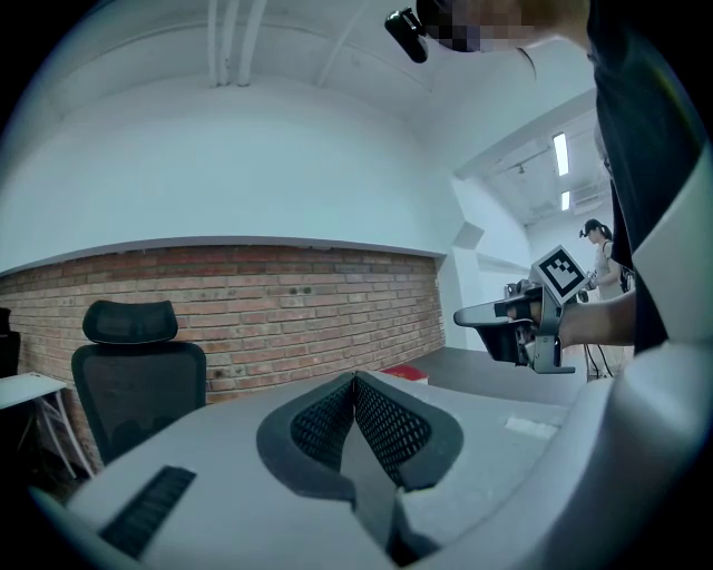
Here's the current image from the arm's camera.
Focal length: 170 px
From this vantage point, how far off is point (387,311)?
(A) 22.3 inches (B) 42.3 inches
B
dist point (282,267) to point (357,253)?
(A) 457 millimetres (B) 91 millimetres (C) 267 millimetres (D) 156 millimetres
A
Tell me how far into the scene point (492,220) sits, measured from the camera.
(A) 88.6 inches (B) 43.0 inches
A
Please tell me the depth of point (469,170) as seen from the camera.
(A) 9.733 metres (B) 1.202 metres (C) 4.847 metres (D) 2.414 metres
B
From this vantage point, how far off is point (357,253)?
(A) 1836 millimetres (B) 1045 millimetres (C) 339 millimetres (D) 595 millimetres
B
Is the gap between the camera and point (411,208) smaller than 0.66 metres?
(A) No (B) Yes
A
